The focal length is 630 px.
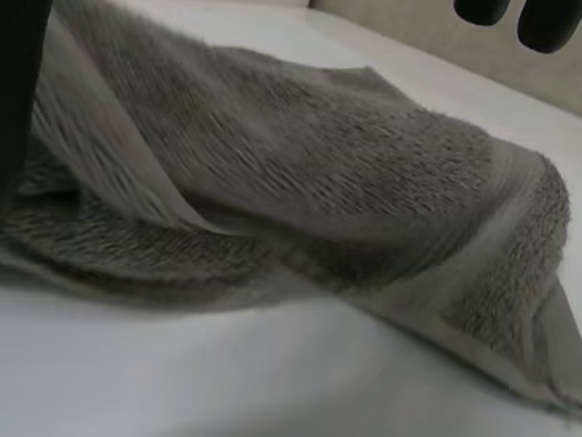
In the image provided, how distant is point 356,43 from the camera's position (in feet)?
2.46

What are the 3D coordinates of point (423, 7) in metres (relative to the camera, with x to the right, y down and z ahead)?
(0.169, -0.269, 0.780)

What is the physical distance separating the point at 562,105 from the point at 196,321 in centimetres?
56.6

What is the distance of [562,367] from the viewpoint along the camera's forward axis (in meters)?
0.24

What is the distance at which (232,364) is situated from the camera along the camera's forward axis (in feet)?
0.71

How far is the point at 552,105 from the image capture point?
670mm

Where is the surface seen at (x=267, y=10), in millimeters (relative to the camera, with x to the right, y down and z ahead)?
(-31, -278, 822)

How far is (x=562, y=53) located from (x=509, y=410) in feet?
1.76

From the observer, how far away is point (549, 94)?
2.208 ft

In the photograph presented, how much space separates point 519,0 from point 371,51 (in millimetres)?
173

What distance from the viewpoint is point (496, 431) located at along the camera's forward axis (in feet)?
0.71

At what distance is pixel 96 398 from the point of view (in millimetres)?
192

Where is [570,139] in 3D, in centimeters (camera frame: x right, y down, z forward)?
(25.9, -7.4, 57.3)

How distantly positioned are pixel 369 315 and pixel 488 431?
0.202 feet

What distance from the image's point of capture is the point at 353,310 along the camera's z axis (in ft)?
0.83

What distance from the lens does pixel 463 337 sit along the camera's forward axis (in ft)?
0.79

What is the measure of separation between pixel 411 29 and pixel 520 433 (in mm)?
665
